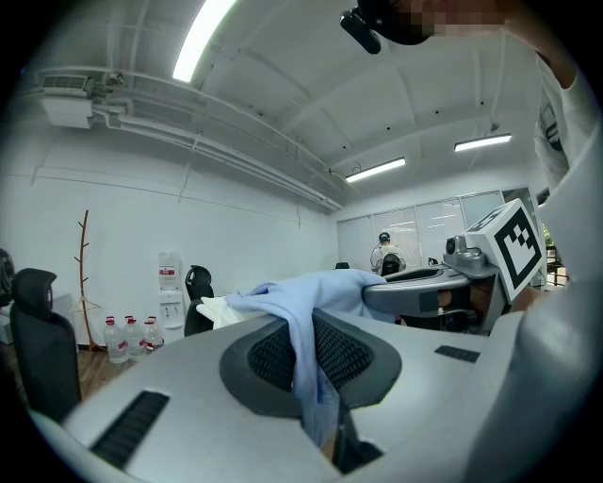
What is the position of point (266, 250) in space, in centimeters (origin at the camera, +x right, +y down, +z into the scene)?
(-65.8, 18.6, 252.9)

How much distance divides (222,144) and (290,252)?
2230 mm

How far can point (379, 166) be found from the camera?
2174 millimetres

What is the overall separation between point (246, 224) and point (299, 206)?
1.48m

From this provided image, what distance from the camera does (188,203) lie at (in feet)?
5.41

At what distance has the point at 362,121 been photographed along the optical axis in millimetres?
2078

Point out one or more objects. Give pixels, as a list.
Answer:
- blue cloth [304, 324]

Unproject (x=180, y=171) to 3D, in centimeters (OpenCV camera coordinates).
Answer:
(-175.2, -99.3, 155.2)

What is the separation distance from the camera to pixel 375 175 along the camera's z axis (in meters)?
3.36

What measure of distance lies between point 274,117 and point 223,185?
1.52m

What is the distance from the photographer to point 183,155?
156.9cm

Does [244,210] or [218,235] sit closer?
[218,235]

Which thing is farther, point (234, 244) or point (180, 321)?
point (234, 244)

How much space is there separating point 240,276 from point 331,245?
2.76 metres

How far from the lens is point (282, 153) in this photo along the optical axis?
2853mm

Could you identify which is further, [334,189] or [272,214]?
[334,189]

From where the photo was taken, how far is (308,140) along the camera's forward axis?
2.64 m

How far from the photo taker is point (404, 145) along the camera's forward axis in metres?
2.37
